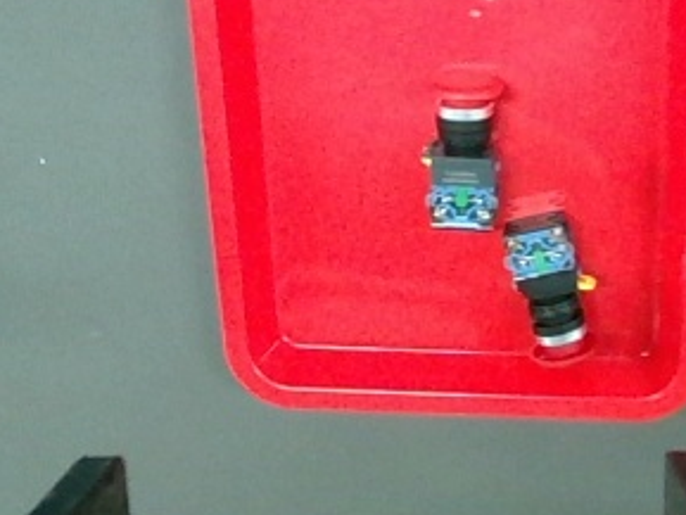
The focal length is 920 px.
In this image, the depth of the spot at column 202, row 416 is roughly 58.8 centimeters.
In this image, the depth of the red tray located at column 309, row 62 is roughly 49.1 centimeters.
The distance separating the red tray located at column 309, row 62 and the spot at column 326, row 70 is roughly 1.0 centimeters.
